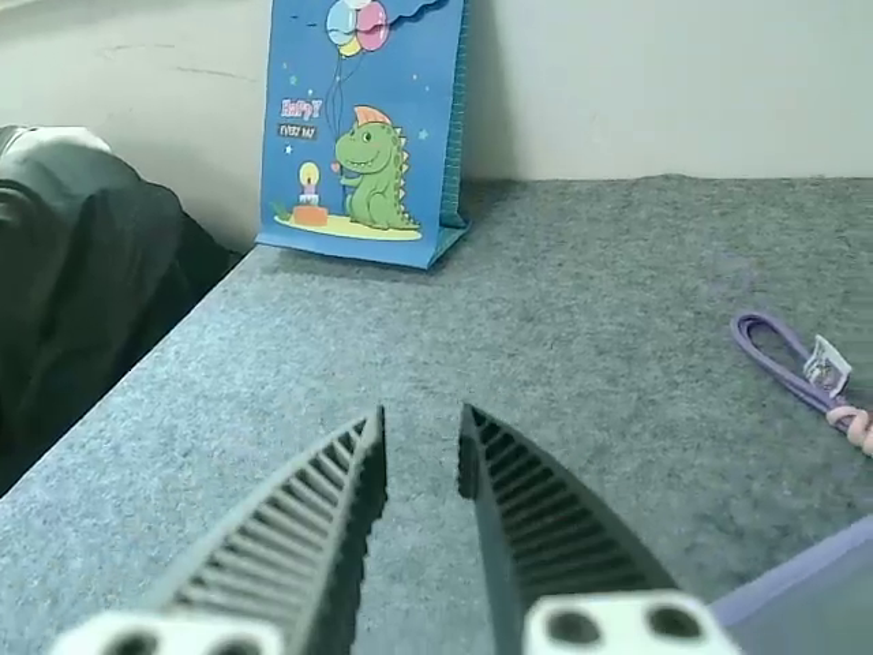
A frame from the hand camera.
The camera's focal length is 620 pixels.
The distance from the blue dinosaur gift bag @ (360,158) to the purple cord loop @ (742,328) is 317 mm.
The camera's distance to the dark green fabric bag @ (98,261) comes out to 597 mm.
